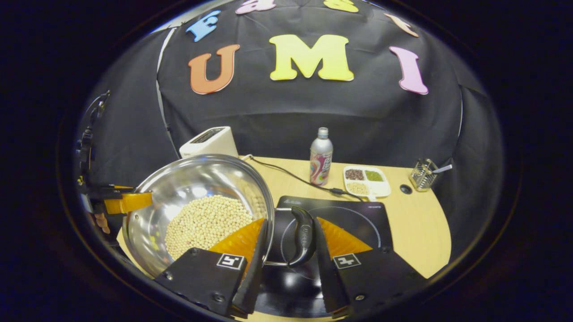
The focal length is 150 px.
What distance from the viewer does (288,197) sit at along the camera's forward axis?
1.165 ft

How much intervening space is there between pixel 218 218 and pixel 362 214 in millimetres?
294

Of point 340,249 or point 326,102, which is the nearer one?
point 340,249

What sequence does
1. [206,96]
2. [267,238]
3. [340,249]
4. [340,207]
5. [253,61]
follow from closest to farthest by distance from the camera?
1. [340,249]
2. [267,238]
3. [340,207]
4. [253,61]
5. [206,96]

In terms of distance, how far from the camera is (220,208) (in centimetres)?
19.6

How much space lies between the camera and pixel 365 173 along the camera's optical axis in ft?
1.523

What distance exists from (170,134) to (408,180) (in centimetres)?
113.4

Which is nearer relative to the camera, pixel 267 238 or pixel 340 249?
pixel 340 249

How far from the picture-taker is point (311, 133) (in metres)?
0.628

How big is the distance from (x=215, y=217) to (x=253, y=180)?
9.1cm

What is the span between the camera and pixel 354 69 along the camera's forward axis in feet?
1.414

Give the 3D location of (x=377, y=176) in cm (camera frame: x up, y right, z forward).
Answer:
(-4.7, 32.0, 44.2)

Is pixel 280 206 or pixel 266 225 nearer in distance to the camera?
pixel 266 225

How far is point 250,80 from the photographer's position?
0.527m

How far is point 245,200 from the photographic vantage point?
0.203 metres

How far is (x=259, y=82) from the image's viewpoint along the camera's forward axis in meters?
0.534

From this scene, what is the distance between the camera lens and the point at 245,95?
0.569 m

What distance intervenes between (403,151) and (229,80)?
939mm

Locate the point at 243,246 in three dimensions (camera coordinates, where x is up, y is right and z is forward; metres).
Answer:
(-0.065, -0.032, 0.083)

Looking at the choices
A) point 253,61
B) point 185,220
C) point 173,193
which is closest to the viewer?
point 185,220

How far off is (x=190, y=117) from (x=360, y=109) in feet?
2.851

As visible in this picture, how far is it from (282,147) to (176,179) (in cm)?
53.2

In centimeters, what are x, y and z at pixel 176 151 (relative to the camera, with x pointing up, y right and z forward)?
(8.4, -61.0, 60.9)
